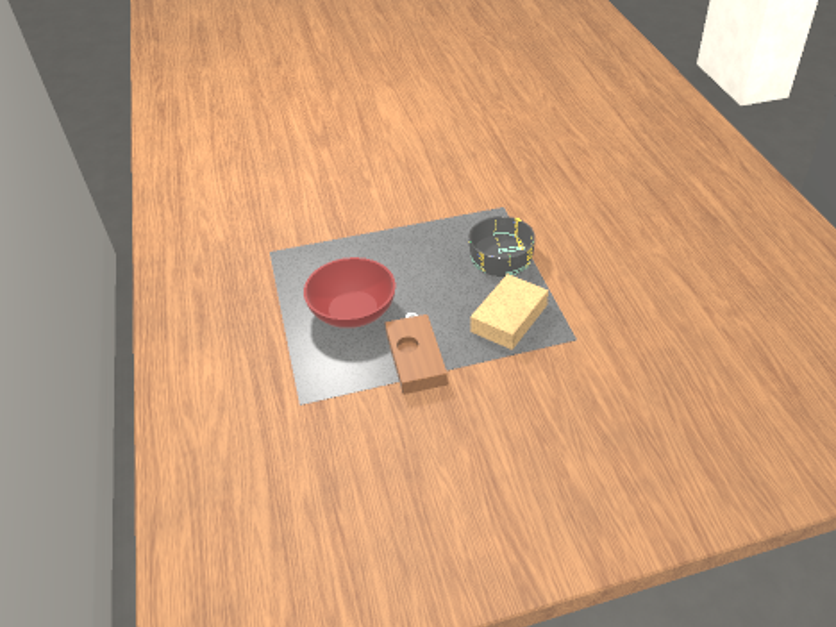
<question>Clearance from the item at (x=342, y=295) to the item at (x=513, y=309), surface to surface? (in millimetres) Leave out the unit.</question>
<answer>89</answer>
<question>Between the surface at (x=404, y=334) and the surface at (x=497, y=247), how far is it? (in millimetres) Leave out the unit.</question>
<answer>194</answer>
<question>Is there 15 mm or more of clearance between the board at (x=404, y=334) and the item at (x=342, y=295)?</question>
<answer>nope</answer>
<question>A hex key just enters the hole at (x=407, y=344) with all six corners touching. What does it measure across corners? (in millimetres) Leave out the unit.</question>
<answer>24</answer>
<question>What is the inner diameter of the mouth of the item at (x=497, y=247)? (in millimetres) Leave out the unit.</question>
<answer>75</answer>
